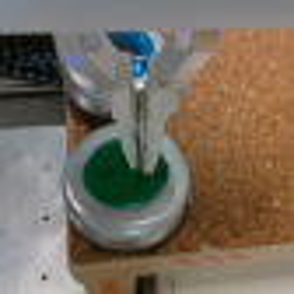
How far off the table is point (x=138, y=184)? 1.6 inches
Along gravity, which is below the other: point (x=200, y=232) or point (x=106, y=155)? point (x=200, y=232)
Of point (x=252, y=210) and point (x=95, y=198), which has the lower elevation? point (x=252, y=210)
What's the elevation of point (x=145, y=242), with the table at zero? 0.8 inches
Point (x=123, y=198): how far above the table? 1.5 inches
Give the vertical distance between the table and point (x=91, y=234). 0.9 inches
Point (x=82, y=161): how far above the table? 1.5 inches
